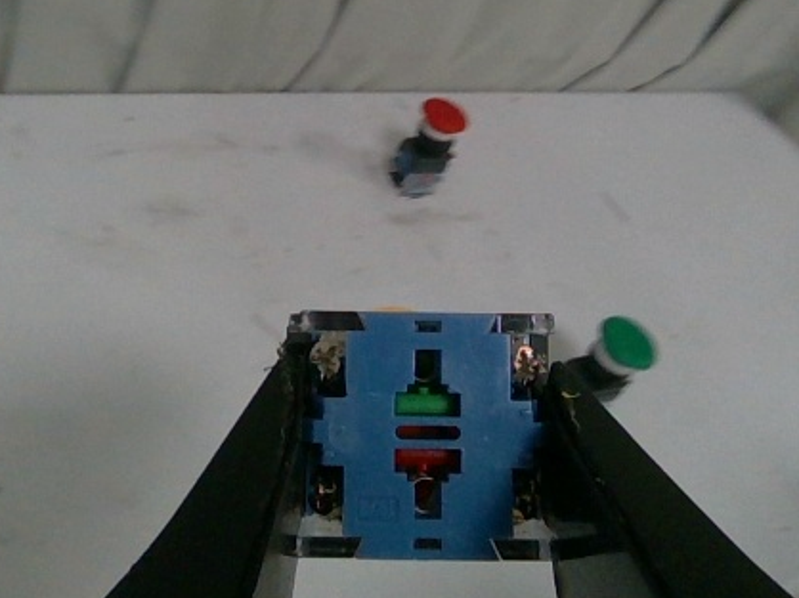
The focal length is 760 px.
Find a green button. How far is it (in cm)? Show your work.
Location: (629, 346)
Endpoints: (627, 318), (627, 367)
Size in pixels = 367 − 318 = 49 px
True size ≈ 3.1 cm
Depth = focal length × true size / size in pixels = 760 × 3.1 / 49 = 48.1 cm
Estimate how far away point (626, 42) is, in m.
0.75
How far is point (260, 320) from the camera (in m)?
0.47
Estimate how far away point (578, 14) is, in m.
0.69
